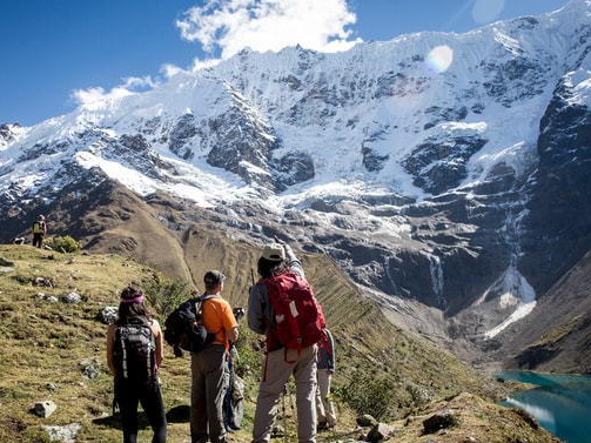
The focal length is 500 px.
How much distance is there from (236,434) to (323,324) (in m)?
4.72

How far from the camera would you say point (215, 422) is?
8.96m

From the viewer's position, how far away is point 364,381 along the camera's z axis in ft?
110

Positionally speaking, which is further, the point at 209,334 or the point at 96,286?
the point at 96,286

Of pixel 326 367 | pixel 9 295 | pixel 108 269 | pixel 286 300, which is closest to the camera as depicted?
pixel 286 300

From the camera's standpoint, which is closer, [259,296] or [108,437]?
[259,296]

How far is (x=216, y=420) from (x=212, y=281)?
250cm

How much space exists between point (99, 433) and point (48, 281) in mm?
8894

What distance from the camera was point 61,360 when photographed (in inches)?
525

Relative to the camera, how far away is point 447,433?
874 centimetres

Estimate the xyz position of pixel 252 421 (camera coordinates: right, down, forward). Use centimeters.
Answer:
(-113, 521, 1296)

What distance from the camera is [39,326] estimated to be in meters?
14.6

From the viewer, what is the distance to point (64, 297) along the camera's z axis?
16.4 meters

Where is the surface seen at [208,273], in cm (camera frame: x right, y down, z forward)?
(-149, 90, 862)

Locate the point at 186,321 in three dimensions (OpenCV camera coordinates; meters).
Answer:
(-1.93, 1.78, 8.87)

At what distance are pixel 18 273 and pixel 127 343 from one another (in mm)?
12316

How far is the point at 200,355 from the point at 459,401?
5.97 metres

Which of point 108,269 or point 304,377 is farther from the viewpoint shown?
point 108,269

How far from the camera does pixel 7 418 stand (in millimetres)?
9735

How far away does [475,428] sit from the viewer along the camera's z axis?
345 inches

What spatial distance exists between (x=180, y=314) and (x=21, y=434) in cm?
394

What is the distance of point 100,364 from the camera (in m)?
13.4

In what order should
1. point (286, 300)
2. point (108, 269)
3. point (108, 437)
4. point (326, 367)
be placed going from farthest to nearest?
point (108, 269)
point (326, 367)
point (108, 437)
point (286, 300)
